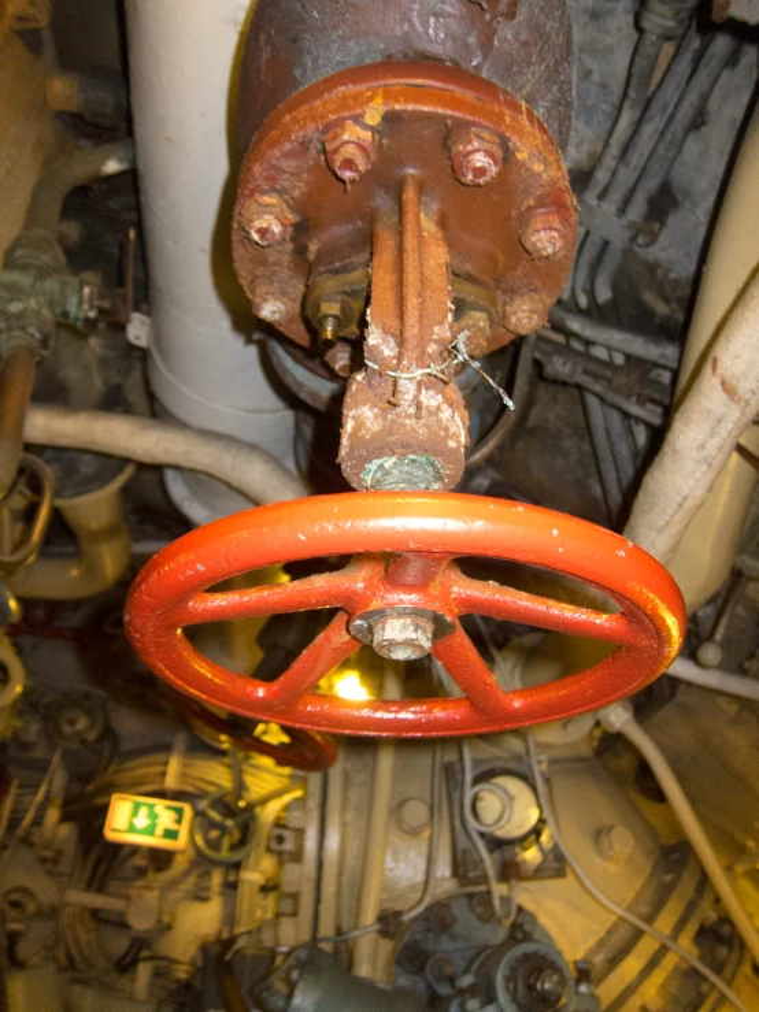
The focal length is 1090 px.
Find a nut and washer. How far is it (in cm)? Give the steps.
Location: (402, 631)
Edges: (351, 631), (452, 630)
Size in pixels = √((452 - 351)² + (631 - 630)²) = 101 px
True size ≈ 6.9 cm
Depth = focal length · true size / size in pixels = 1090 · 6.9 / 101 = 74.5 cm
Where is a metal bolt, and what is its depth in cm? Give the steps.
Location: (350, 149)
Edges: (347, 181), (351, 121)
Size in pixels = √((351 - 347)² + (181 - 121)²) = 60 px
True size ≈ 4.2 cm
Depth = focal length · true size / size in pixels = 1090 · 4.2 / 60 = 76.3 cm
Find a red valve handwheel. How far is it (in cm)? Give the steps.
Location: (406, 578)
Edges: (130, 603), (681, 611)
Size in pixels = √((681 - 130)² + (611 - 603)²) = 551 px
True size ≈ 37.5 cm
Depth = focal length · true size / size in pixels = 1090 · 37.5 / 551 = 74.2 cm
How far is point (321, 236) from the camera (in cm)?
84.3
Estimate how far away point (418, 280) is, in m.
0.729
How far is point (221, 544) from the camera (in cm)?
65.3
